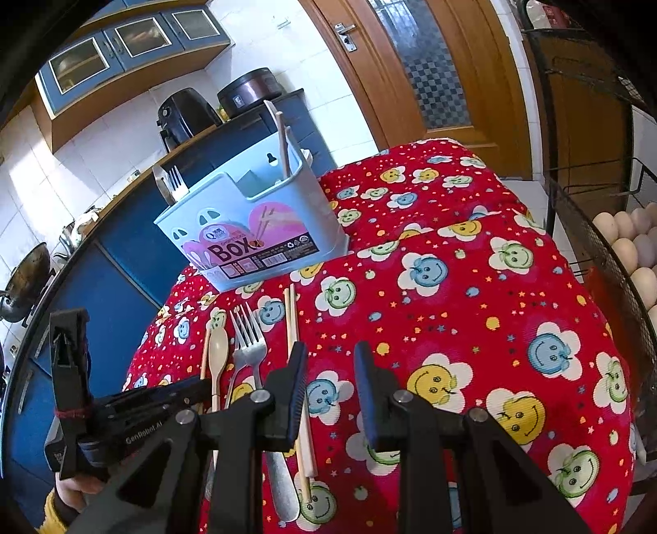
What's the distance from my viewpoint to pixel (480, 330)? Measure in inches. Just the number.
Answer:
5.2
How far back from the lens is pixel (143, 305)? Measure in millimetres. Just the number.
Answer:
578
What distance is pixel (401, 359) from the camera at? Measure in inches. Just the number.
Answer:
5.9
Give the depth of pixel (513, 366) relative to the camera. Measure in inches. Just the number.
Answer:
4.2
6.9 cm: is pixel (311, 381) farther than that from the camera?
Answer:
yes
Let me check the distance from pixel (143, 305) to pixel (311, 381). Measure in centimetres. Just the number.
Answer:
66.0
